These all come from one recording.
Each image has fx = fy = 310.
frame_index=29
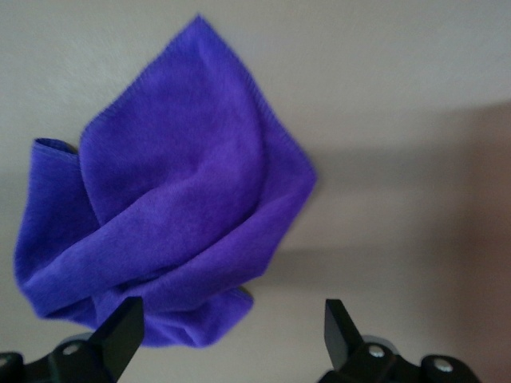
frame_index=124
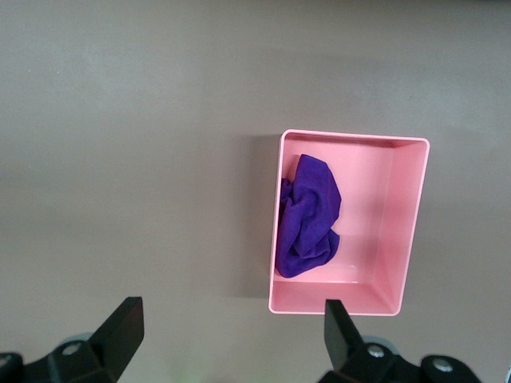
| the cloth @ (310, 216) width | 11cm. |
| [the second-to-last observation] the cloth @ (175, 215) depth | 20cm. |
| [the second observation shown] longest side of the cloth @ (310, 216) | 23cm. |
